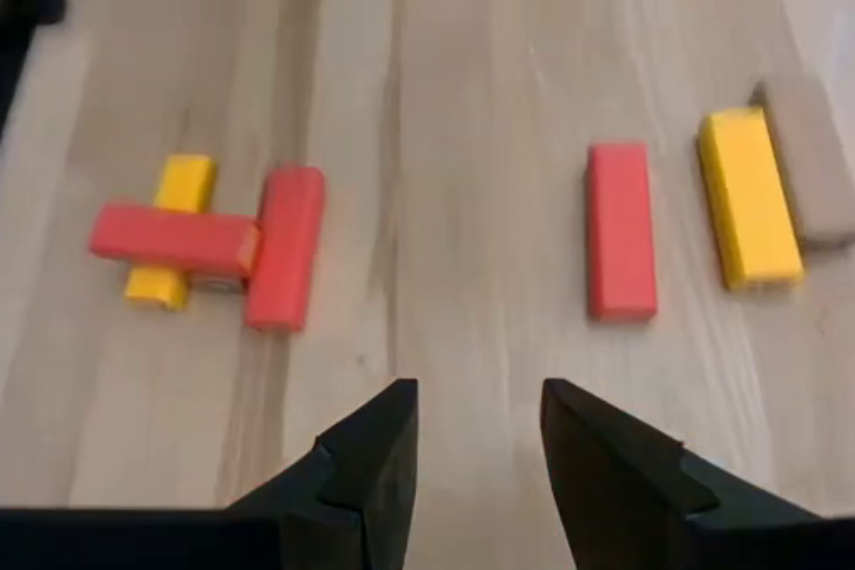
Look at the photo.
(1) How far apart sideways are the gripper tips and the yellow bar near (x=746, y=195), and in what direction? No need to be exact. Spell it out.
Solution: four inches to the right
(2) What forward advance puts the fingertips level with the lone red bar near (x=621, y=227)? No need to be exact. Spell it out.
Solution: five inches
(3) How much should the claw move across and up or down to aim at the tan bar near (x=808, y=163)? No need to be exact. Spell it out.
Solution: five inches to the right, then one inch up
(4) How far must the end effector move forward until its tips are level with the tan bar near (x=808, y=163)? No need to be exact. Spell it out.
Solution: five inches
(5) Distance from the jaw tips to the yellow bar near (x=746, y=195) along the approach axis? No need to be exact. Spell it out.
Solution: five inches
(6) Left or right of the claw is the lone red bar near (x=621, y=227)?
Solution: right
